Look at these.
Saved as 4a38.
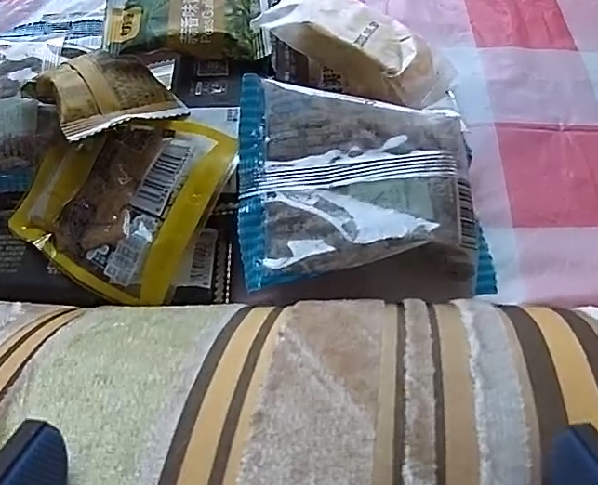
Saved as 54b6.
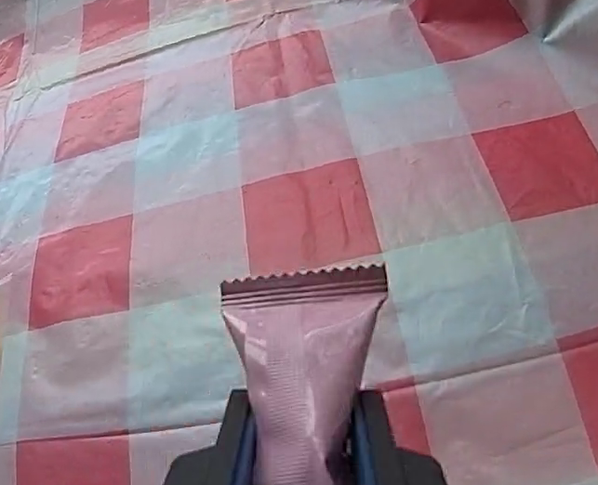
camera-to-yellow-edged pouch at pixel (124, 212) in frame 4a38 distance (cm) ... 20.4
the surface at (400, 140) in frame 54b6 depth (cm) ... 26.6
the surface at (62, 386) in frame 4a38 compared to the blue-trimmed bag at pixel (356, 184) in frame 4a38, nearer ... surface at (62, 386) in frame 4a38
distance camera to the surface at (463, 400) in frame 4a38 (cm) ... 11.9
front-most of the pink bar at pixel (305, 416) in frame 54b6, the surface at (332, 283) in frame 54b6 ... pink bar at pixel (305, 416) in frame 54b6
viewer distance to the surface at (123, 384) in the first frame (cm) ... 13.2
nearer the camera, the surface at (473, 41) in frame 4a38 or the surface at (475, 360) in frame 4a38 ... surface at (475, 360) in frame 4a38
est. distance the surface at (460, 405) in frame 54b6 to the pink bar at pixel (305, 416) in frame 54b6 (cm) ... 10.6
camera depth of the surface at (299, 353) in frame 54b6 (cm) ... 11.4
